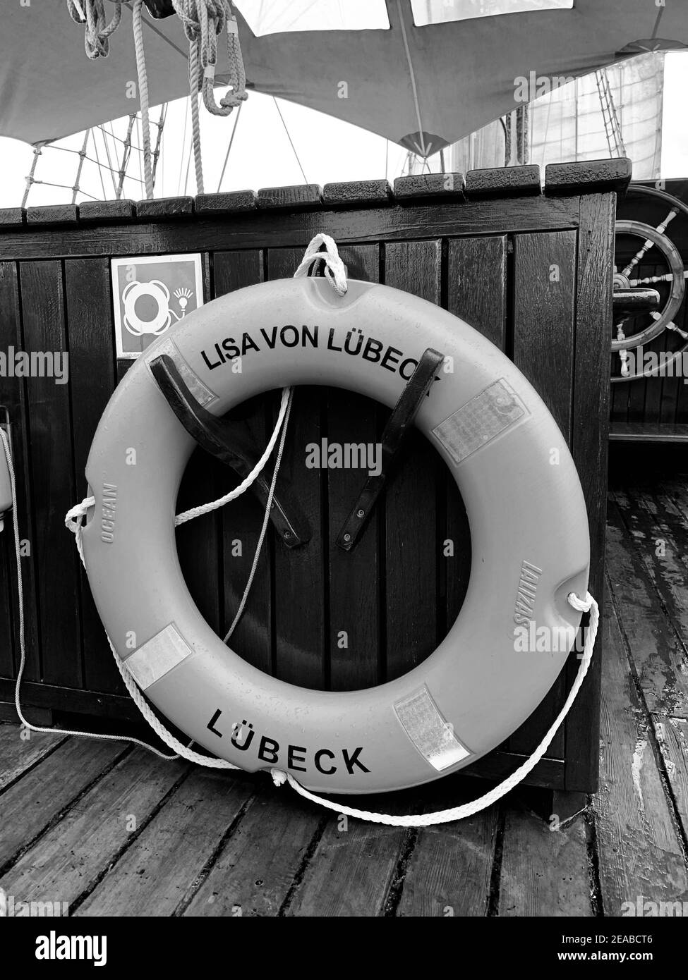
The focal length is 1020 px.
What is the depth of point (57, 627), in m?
1.803
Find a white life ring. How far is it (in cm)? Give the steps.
Position in the image: (487, 486)
Edge pixels: (190, 318), (487, 749)
Size in pixels = √((487 − 190)² + (749 − 318)²) = 523 px
Actual size ≈ 75.0 cm
Distance from the camera = focal length × actual size ÷ size in pixels = 1020 × 75.0 ÷ 523 = 146.3 cm
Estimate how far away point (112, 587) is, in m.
1.565
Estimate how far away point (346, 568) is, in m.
1.600
